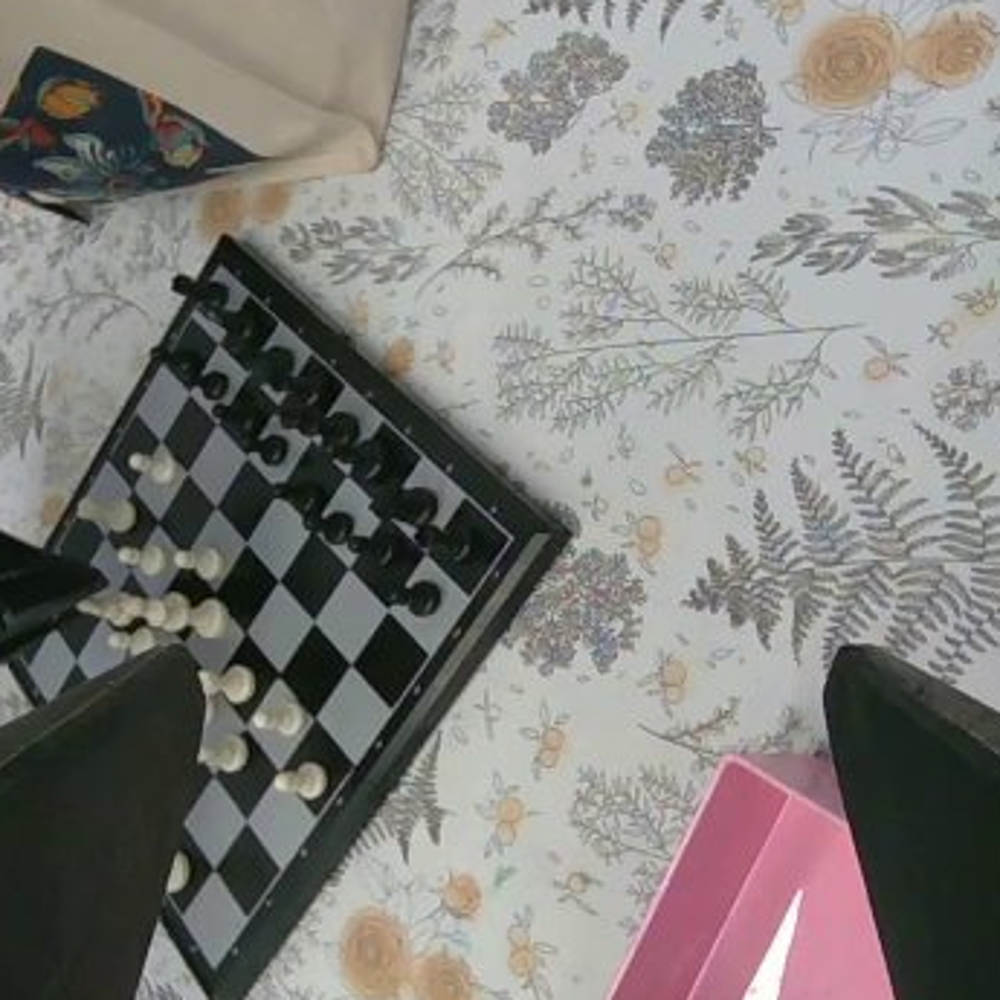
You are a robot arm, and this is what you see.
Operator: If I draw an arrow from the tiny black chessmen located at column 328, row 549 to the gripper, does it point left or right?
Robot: right
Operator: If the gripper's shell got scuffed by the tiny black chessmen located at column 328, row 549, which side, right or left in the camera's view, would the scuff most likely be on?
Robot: left
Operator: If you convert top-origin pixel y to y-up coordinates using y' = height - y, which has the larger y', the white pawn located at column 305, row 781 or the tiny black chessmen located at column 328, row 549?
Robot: the tiny black chessmen
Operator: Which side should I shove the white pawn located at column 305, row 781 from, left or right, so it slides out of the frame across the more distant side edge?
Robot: left
